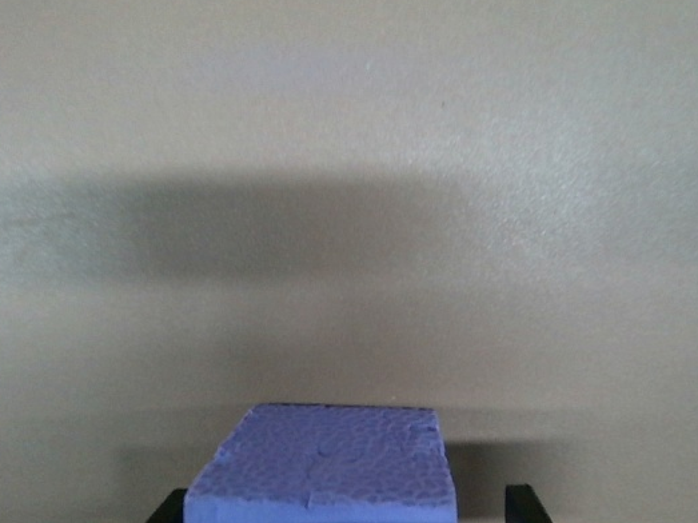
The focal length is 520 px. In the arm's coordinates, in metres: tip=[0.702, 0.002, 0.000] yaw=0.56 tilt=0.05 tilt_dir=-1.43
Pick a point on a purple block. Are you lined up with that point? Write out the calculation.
Purple block: at (322, 510)
Going straight down, the gripper lands at: (354, 492)
Offset right in the picture ≈ -0.002 m
Offset up in the picture ≈ 0.026 m (measured parallel to the ground, though from here the point appears below the landing spot)
Picture right, in the arm's axes = (cos(yaw), sin(yaw)) = (cos(0.56), sin(0.56)) = (0.847, 0.531)
Picture up, in the arm's axes = (-sin(yaw), cos(yaw)) = (-0.531, 0.847)
Move = offset right × picture right + offset up × picture up = -0.002 × (0.847, 0.531) + 0.026 × (-0.531, 0.847) = (-0.015, 0.021) m
Target = tip + move = (0.702, 0.002) + (-0.015, 0.021) = (0.687, 0.023) m
Length of the move = √((-0.015)² + 0.021²) = 0.026 m
Lined up (within 0.02 m)? 0.026 ≥ 0.02, so no
